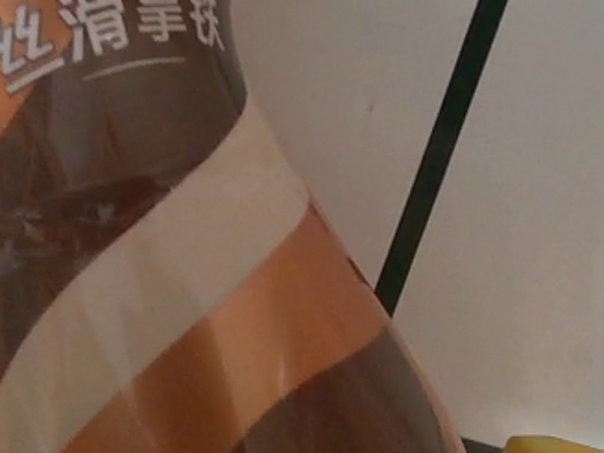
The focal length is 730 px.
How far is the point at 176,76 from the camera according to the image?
0.233 ft

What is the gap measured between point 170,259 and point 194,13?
0.026 m

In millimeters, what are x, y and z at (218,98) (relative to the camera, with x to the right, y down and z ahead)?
(-8, -13, 73)

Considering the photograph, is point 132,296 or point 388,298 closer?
point 132,296

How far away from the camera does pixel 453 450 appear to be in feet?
0.256

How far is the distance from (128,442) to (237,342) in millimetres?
13

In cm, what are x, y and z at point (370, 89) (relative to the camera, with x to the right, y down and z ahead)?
(0.9, -1.9, 10.2)

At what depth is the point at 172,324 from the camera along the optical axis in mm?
66

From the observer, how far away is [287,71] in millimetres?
101

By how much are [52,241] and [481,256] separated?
0.065 metres

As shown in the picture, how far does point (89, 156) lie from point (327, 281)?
0.026 meters

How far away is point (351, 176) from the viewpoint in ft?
0.344

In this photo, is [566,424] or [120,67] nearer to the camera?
[120,67]

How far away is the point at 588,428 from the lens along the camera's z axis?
0.386 feet

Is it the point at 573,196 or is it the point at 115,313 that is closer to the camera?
the point at 115,313

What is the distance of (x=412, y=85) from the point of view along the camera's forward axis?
0.103 metres

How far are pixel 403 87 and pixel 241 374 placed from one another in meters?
0.053

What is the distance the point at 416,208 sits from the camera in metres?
0.107

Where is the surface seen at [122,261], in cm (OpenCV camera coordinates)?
(-1.7, 0.3, 6.7)

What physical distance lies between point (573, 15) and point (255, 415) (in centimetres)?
7.1

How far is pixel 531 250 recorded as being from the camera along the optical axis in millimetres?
110
